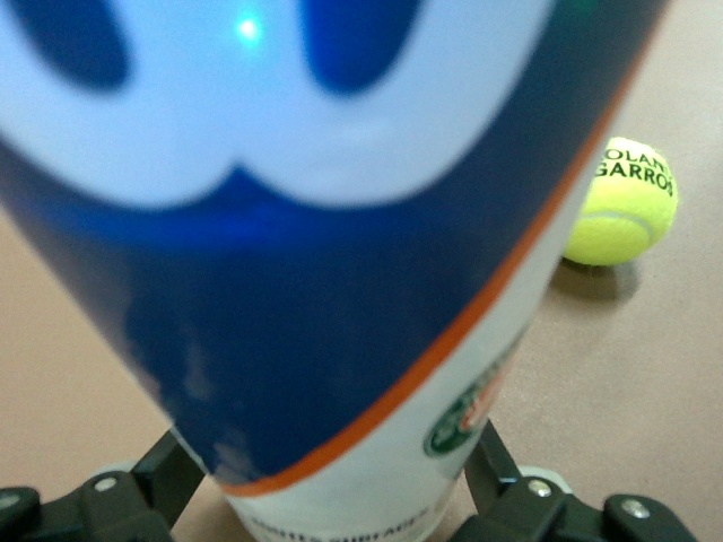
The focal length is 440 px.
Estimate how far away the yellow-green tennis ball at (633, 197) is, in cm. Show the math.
True size ~ 6.0 cm
Edge pixels: (607, 264), (653, 149)
Size in pixels = sqrt((653 - 607)**2 + (264 - 149)**2) = 124 px
Distance from the camera = focal length * true size / size in pixels = 440 * 6.0 / 124 = 21.3 cm
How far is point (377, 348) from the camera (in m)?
0.071
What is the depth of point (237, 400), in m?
0.077
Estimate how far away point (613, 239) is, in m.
0.214
